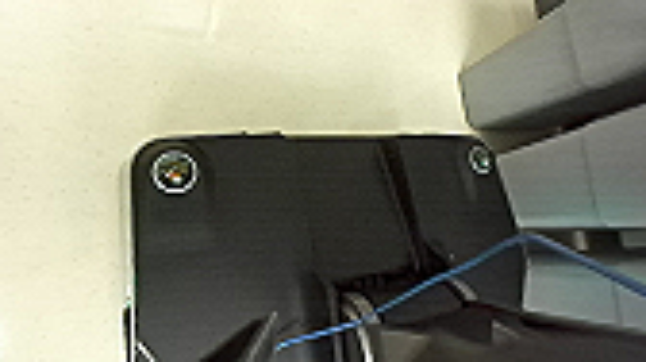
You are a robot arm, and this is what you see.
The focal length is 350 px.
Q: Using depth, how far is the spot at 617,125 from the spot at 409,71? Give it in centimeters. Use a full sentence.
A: The spot at 617,125 and the spot at 409,71 sit about 51.8 cm from each other.
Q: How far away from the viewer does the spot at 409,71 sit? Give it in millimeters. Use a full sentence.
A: The spot at 409,71 is at a depth of 1031 mm.
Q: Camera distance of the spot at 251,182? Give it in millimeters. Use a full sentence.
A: Along the camera's viewing axis, the spot at 251,182 is 484 mm out.
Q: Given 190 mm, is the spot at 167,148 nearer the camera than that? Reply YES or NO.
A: NO
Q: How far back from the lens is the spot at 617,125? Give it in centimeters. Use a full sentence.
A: Measured from the camera, the spot at 617,125 is 69.1 cm away.
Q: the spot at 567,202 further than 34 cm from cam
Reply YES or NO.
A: YES
